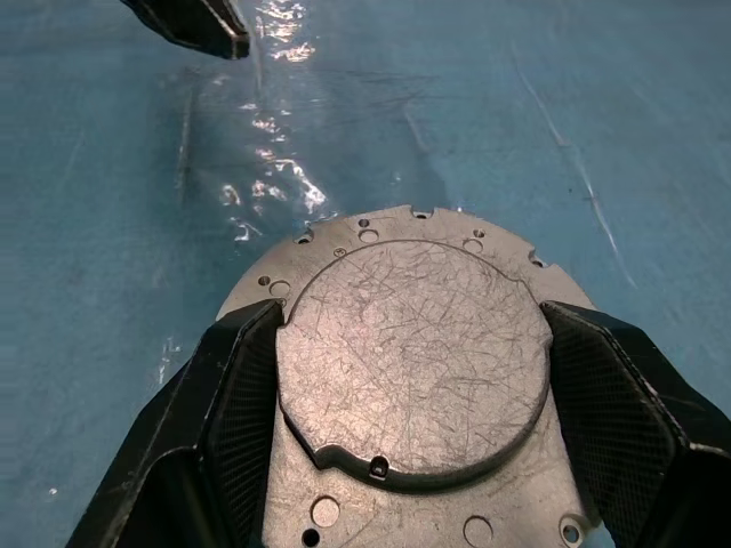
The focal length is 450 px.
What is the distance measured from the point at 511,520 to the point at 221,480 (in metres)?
0.05

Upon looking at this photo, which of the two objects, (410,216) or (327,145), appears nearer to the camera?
(410,216)

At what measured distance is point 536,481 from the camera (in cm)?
7.8

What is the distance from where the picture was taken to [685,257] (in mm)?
175

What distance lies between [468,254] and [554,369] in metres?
0.03

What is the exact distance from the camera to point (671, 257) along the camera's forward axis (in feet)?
0.57

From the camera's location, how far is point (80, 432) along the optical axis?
12.1 centimetres

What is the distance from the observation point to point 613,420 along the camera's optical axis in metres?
0.07

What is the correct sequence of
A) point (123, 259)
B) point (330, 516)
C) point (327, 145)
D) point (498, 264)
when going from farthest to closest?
point (327, 145)
point (123, 259)
point (498, 264)
point (330, 516)

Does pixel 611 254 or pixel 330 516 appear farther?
pixel 611 254

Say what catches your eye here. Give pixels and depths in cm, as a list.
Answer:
- housing (411, 353): 8.9 cm

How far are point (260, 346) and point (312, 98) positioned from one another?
174 mm

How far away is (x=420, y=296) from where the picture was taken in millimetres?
98

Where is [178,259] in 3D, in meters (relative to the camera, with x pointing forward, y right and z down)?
(0.158, -0.063, -0.007)

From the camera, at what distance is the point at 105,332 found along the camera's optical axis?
0.455 ft

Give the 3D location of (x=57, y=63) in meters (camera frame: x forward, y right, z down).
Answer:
(0.225, -0.152, -0.110)

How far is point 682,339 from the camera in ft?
0.50

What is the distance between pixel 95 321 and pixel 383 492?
0.363 ft
